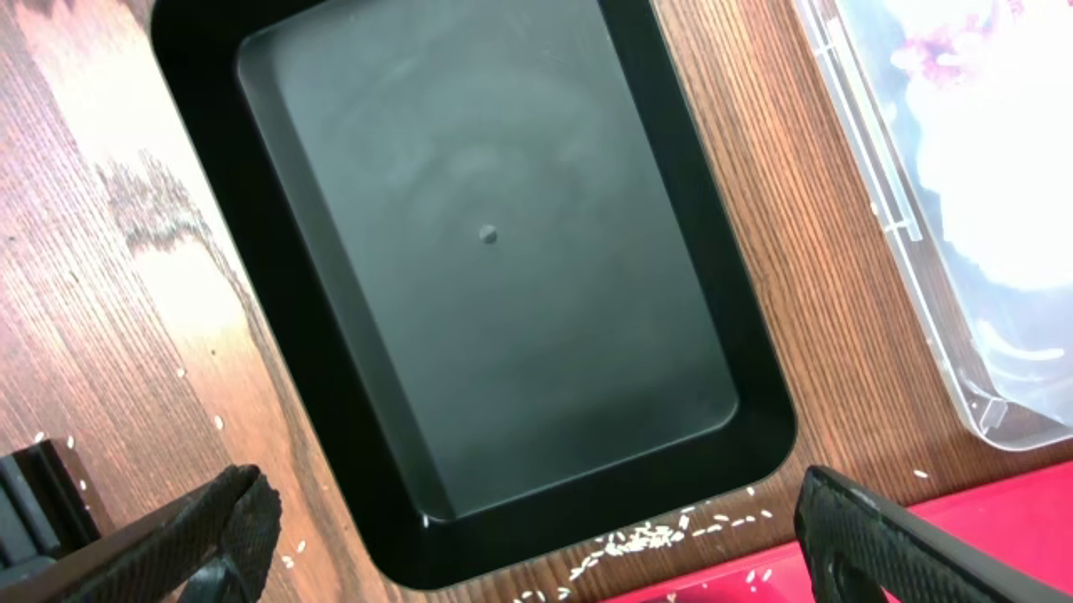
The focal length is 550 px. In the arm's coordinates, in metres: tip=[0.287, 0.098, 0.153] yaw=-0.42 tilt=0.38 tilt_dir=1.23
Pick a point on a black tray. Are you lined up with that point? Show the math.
Black tray: pixel (448, 148)
Where the gripper would land: (544, 345)
Error right in the image ~ -0.045 m
Error up in the image ~ 0.092 m
Image right, in the arm's axes = (cos(yaw), sin(yaw)) = (cos(-0.42), sin(-0.42)) = (0.913, -0.408)
Image up, in the arm's axes = (-sin(yaw), cos(yaw)) = (0.408, 0.913)
Move = error right * image right + error up * image up = -0.045 * (0.913, -0.408) + 0.092 * (0.408, 0.913) = (-0.004, 0.102) m
New position = tip + move = (0.287, 0.098) + (-0.004, 0.102) = (0.283, 0.200) m
Distance to move = sqrt((-0.004)**2 + 0.102**2) = 0.102 m
Lined up (within 0.02 m)? 0.102 >= 0.02, so no
